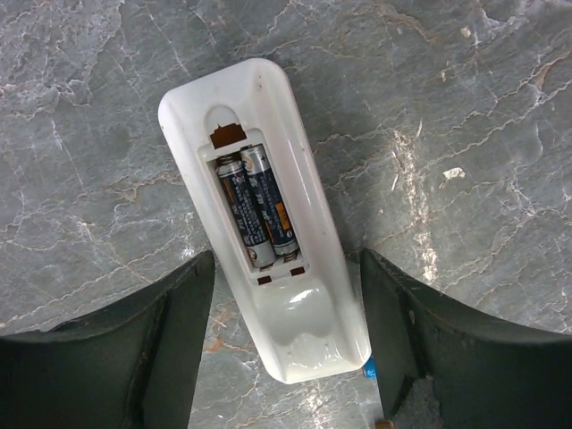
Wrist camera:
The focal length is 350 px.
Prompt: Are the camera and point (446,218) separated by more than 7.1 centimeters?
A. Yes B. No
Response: A.

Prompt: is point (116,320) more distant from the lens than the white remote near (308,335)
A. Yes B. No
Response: B.

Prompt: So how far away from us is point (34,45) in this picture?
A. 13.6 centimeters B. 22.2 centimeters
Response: A.

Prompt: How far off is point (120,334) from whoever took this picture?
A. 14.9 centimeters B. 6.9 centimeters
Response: B.

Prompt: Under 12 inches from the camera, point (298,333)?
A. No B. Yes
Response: B.

